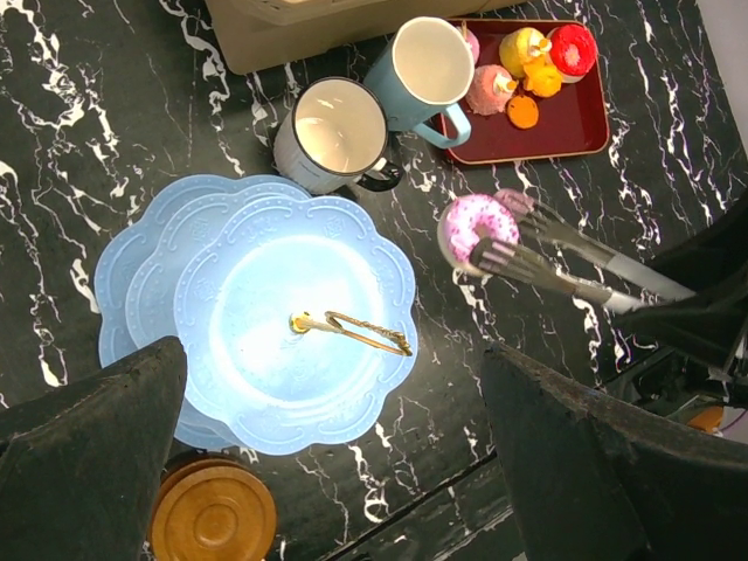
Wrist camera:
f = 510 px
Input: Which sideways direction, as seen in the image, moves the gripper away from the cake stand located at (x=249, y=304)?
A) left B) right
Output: B)
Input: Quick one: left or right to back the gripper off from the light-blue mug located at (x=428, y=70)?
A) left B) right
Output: A)
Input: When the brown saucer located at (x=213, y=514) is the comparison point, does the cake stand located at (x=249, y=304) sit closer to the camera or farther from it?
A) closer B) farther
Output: A)
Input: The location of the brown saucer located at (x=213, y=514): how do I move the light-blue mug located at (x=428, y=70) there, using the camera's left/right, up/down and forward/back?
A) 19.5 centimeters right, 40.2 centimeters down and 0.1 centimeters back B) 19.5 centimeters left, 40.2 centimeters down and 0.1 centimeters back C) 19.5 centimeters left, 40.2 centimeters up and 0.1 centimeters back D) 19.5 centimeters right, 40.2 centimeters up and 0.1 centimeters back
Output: B)
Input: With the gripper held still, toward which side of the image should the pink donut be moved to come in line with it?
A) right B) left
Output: B)
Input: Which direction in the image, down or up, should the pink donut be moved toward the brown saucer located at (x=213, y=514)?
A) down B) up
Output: A)
